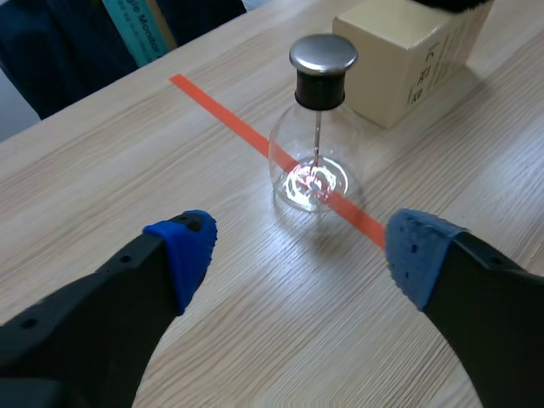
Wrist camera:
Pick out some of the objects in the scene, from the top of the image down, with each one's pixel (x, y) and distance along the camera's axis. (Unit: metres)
- teal box: [133, 19]; 0.542 m
- beige cardboard box: [406, 48]; 0.315 m
- clear glass bottle: [316, 151]; 0.290 m
- red tape strip: [337, 202]; 0.342 m

